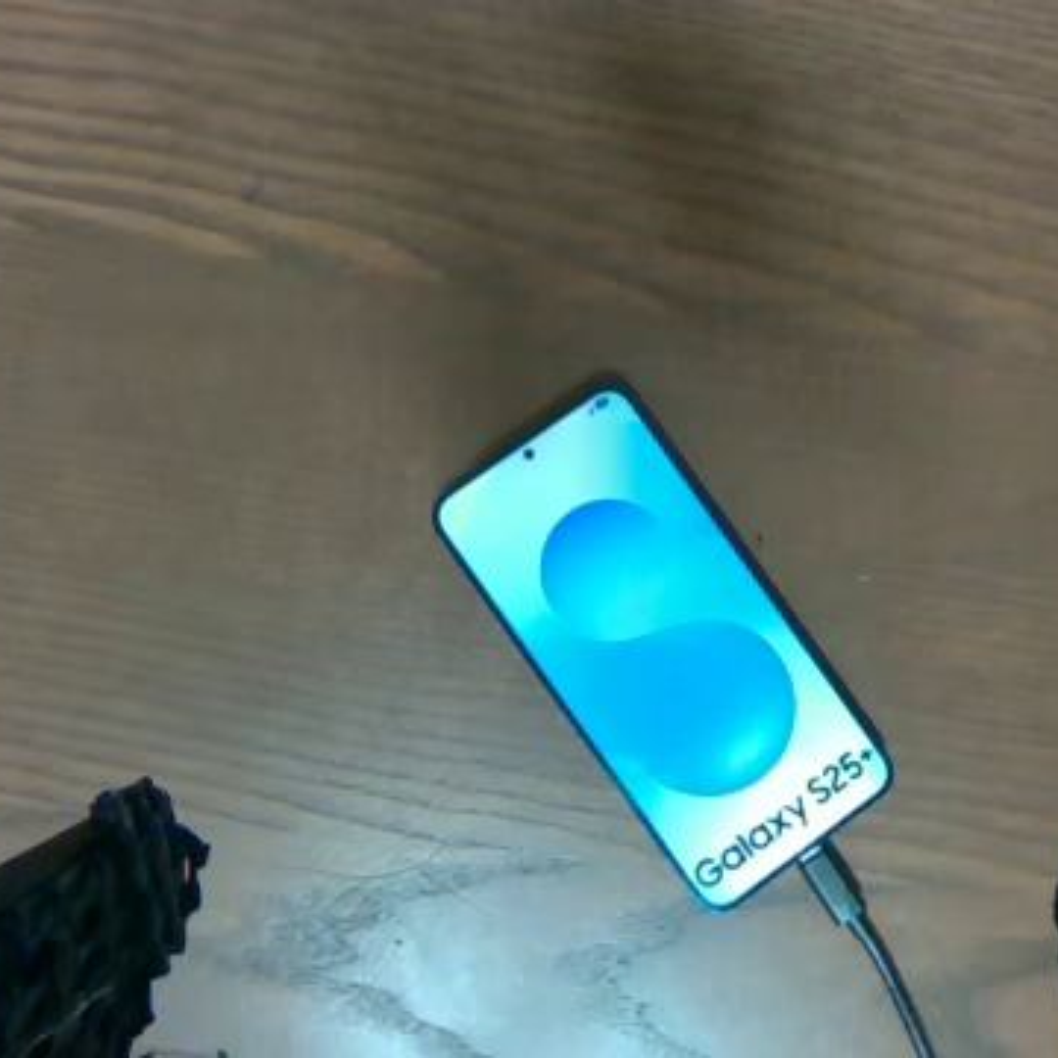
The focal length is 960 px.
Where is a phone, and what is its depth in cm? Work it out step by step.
Pixel: (653, 627)
Opposite edges: (517, 435), (810, 847)
Size in the image = sqrt((810 - 517)^2 + (847 - 435)^2) = 506 px
Physical size ≈ 15.8 cm
Depth = focal length * physical size / size in the image = 960 * 15.8 / 506 = 30.0 cm
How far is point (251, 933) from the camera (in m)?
0.292
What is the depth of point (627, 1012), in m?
0.297
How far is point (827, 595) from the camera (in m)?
0.314
